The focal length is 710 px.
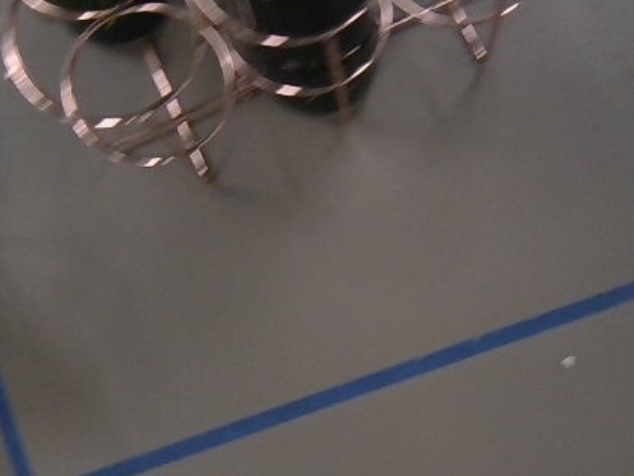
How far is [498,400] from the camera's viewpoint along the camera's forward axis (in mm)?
382

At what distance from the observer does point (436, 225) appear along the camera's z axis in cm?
40.4

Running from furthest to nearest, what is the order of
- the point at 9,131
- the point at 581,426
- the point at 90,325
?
the point at 9,131, the point at 90,325, the point at 581,426

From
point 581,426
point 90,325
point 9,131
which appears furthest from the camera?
point 9,131

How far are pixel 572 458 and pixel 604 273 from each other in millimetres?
104

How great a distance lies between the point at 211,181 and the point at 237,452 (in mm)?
157

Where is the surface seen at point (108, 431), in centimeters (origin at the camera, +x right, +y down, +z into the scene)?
(-11.8, 10.9, 39.3)

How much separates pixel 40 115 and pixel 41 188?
46 mm

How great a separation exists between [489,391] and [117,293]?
0.218m

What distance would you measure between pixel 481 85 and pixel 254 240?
161mm

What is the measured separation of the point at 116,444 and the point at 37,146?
0.602 ft

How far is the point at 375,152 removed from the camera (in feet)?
1.364

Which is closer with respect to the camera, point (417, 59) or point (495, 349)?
point (495, 349)

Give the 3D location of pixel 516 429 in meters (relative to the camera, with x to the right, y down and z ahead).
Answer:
(0.109, 0.105, 0.379)

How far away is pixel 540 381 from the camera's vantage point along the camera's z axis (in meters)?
0.383

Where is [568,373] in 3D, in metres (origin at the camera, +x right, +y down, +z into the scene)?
(0.139, 0.075, 0.383)

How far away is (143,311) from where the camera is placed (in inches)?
15.93

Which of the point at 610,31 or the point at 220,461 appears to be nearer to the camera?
the point at 220,461

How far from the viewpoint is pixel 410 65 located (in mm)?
425

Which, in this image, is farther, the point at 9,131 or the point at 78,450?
the point at 9,131

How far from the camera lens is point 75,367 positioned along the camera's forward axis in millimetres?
401

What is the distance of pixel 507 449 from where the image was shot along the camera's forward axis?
377mm

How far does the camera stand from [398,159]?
41.4 centimetres
